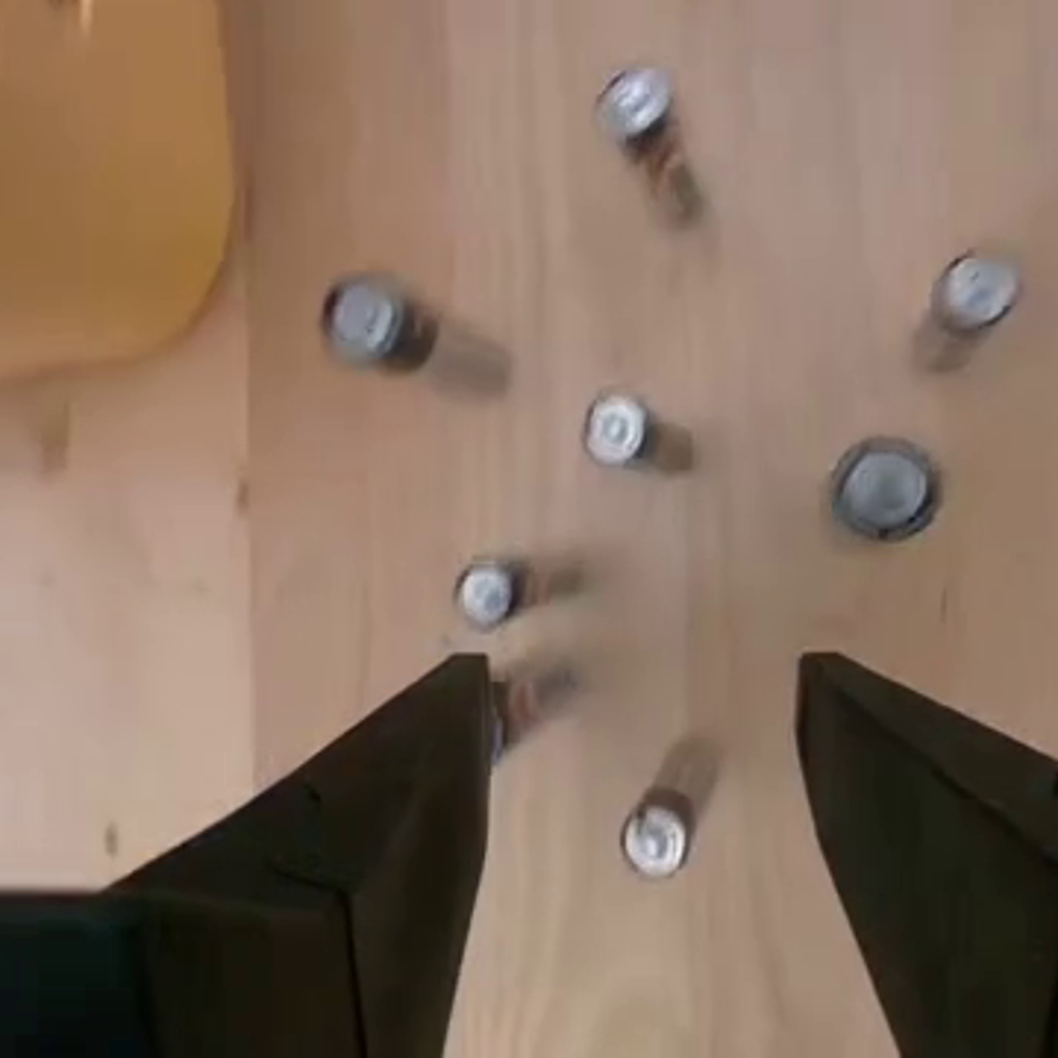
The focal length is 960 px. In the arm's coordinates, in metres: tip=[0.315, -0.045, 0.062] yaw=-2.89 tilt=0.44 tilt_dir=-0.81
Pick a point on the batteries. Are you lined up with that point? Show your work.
Batteries: at (621, 430)
Where the gripper would land: (703, 653)
Error right in the image: about -0.008 m
Error up in the image: about 0.036 m
Image right, in the arm's axes = (cos(yaw), sin(yaw)) = (cos(-2.89), sin(-2.89)) = (-0.969, -0.249)
Image up, in the arm's axes = (-sin(yaw), cos(yaw)) = (0.249, -0.969)
Move = error right * image right + error up * image up = -0.008 * (-0.969, -0.249) + 0.036 * (0.249, -0.969) = (0.017, -0.033) m
Goal = tip + move = (0.315, -0.045) + (0.017, -0.033) = (0.332, -0.078) m
Distance to move = sqrt(0.017^2 + (-0.033)^2) = 0.037 m
Lined up (within 0.02 m)? 0.037 >= 0.02, so no
